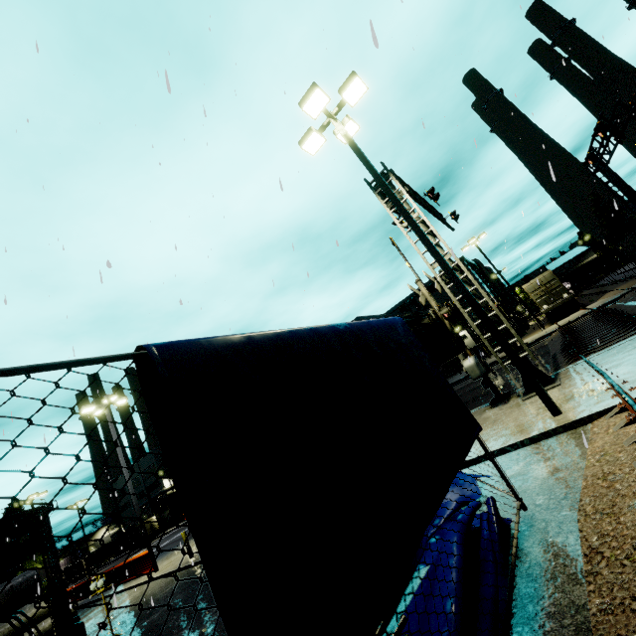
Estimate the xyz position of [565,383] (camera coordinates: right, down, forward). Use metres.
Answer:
(6.74, 1.77, 8.64)

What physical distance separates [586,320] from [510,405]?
577 inches

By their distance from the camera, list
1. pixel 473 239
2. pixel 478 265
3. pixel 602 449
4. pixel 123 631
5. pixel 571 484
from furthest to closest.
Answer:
1. pixel 478 265
2. pixel 473 239
3. pixel 123 631
4. pixel 602 449
5. pixel 571 484

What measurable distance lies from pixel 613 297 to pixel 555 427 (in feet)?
73.1

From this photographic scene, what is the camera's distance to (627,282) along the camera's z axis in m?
25.8

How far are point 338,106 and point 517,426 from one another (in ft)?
32.3

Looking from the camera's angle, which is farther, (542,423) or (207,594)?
(207,594)

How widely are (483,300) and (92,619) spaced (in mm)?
21849

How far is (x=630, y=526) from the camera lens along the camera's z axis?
308cm

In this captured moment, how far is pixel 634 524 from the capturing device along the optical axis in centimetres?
307

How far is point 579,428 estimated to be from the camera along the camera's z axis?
5.91 m

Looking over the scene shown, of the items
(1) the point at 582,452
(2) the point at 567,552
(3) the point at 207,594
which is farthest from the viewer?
(3) the point at 207,594

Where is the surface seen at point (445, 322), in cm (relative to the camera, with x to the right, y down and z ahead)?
(477, 17, 1189)

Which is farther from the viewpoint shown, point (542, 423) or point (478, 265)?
point (478, 265)

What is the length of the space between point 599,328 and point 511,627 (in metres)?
16.5

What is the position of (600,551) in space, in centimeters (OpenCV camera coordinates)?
(272, 224, 306)

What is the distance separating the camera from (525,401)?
9.07 meters

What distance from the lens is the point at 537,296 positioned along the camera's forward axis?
2864 centimetres

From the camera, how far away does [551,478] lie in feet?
15.9

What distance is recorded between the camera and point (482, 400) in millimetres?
14141

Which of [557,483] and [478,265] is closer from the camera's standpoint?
[557,483]

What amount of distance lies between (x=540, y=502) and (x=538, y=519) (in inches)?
16.0

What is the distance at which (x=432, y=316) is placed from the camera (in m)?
11.6
